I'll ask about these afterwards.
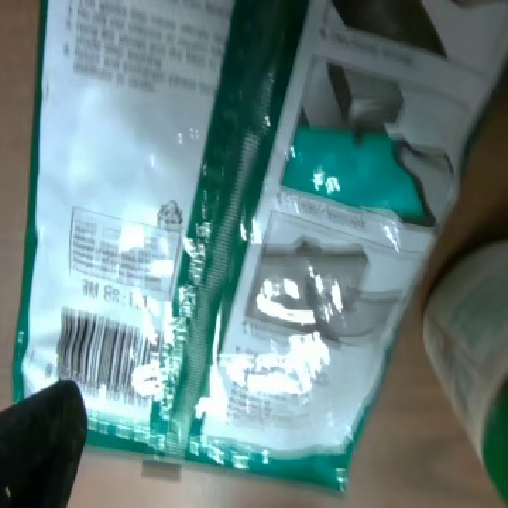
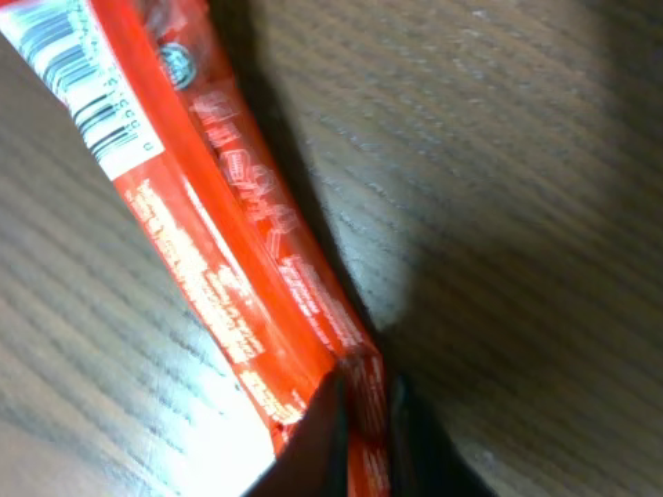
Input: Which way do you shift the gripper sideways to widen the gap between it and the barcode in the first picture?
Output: right
